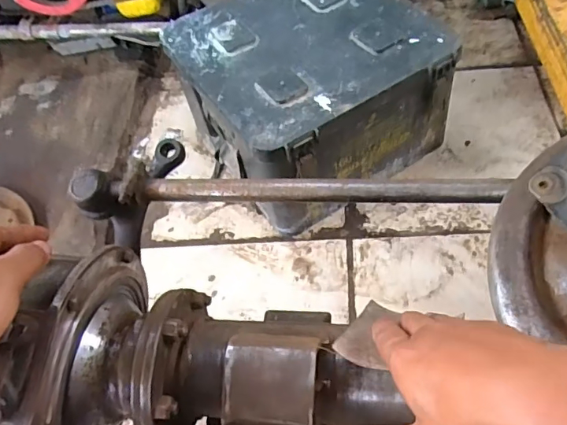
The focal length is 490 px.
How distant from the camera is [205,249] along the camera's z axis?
82.7 cm

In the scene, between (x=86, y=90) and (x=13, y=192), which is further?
(x=86, y=90)

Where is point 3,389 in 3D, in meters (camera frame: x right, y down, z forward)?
(-0.176, 0.112, 0.322)

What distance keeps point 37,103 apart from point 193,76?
0.478 m

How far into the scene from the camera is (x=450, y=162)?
855 millimetres

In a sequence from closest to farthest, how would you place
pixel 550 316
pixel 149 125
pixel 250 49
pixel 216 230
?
pixel 550 316, pixel 250 49, pixel 216 230, pixel 149 125

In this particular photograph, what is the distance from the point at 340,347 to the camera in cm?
33.8

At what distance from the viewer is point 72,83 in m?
1.062

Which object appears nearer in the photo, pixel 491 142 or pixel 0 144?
pixel 491 142

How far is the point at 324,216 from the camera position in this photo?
817 millimetres

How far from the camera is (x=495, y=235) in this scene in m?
0.372

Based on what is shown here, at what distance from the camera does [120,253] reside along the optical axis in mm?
435

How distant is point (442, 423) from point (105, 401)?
266 mm

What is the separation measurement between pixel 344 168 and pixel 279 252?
17.3 cm

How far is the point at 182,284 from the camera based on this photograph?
78.9 centimetres

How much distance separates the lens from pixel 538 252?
14.29 inches

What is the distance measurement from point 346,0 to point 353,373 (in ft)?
2.105

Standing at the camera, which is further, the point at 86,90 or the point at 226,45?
the point at 86,90

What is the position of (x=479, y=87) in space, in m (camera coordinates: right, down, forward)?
(0.384, -0.244, 0.925)

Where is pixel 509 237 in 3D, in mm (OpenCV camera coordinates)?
(175, 19, 365)

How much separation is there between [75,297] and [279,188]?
186 millimetres

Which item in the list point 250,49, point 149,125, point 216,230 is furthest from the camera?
point 149,125

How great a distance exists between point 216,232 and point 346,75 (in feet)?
1.122
